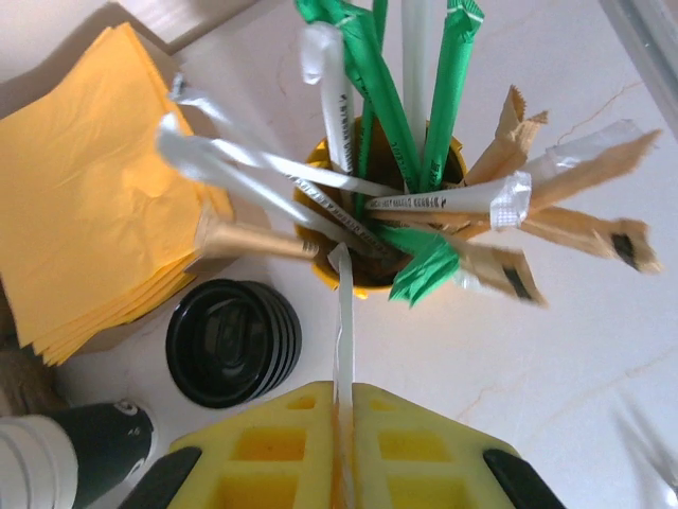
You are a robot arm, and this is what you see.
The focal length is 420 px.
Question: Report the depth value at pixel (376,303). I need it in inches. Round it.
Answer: approximately 13 inches

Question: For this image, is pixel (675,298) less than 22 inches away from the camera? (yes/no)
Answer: yes

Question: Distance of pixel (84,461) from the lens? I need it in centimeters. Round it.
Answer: approximately 29 centimeters

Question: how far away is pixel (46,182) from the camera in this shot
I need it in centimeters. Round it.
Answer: approximately 36 centimeters

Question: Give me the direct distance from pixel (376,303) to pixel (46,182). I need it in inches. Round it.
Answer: approximately 12 inches

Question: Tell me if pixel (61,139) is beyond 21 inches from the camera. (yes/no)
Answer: no

